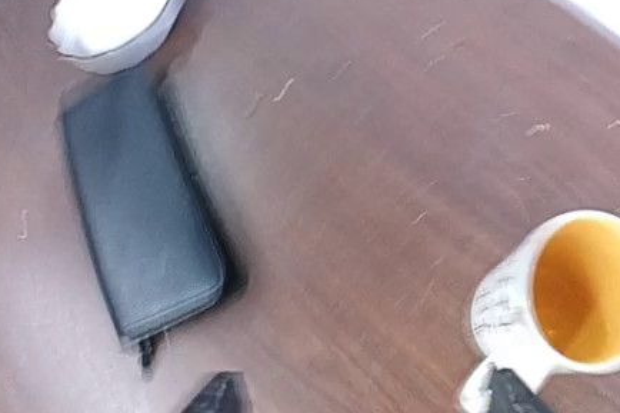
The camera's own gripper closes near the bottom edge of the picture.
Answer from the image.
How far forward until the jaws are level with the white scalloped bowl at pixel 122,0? 37.9 centimetres
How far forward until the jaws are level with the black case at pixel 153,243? 20.5 centimetres
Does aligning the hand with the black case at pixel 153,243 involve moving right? no
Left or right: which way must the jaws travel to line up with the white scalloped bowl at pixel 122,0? left
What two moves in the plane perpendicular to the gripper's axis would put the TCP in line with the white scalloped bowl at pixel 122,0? left: 23.2 centimetres; up: 3.9 centimetres
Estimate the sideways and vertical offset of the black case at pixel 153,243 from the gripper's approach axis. left: 14.9 centimetres; down: 11.5 centimetres
